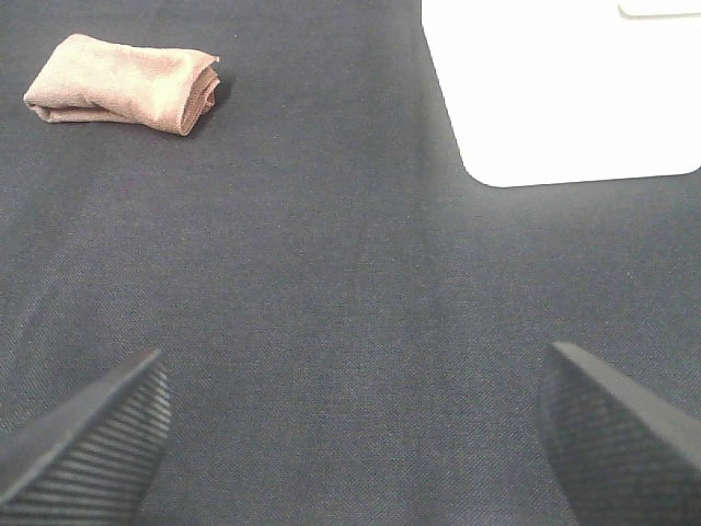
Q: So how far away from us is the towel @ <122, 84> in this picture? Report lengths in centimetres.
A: Approximately 51.9 cm
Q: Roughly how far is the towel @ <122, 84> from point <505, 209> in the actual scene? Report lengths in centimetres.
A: Approximately 37.0 cm
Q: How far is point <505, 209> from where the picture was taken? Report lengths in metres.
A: Approximately 0.458 m
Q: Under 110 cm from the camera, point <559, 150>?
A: Yes
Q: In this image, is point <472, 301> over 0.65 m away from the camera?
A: No
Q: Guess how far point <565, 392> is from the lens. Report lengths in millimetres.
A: Approximately 107 mm
